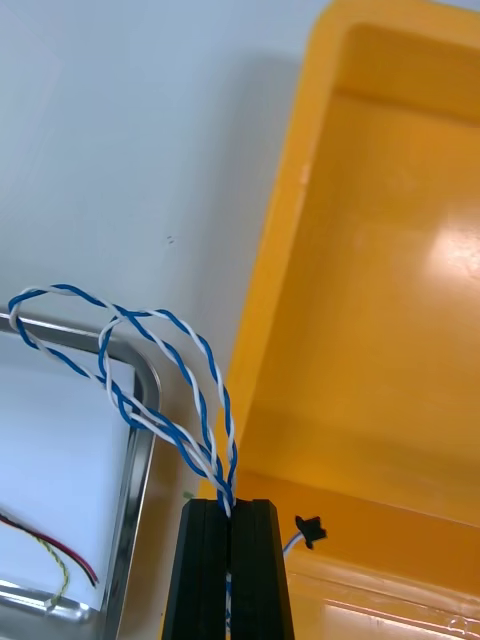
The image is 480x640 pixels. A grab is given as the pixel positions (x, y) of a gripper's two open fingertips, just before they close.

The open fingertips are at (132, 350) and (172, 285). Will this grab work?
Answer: Yes

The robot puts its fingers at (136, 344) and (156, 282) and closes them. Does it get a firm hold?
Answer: Yes

